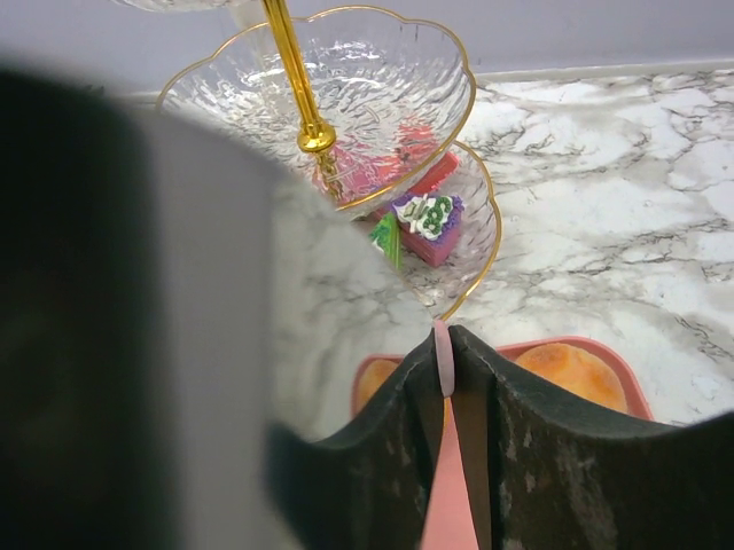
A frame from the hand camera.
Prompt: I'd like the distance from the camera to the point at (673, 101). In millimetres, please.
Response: Depth: 409 millimetres.

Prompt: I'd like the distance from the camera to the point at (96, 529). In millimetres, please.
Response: 64 millimetres, roughly.

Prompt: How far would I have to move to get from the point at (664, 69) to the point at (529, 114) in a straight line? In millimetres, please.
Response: Best guess: 143 millimetres.

